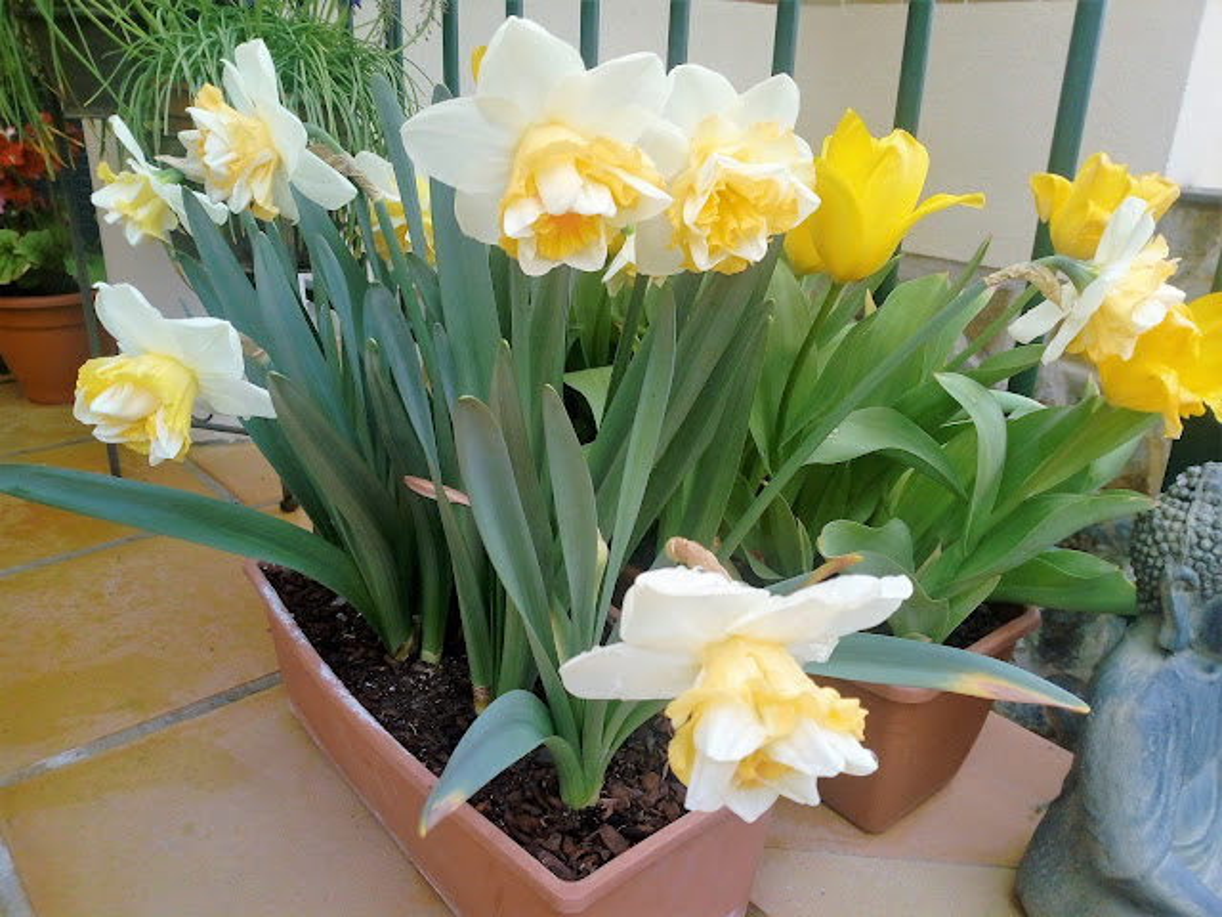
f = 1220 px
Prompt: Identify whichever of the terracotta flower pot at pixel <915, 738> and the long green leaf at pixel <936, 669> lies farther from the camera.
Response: the terracotta flower pot

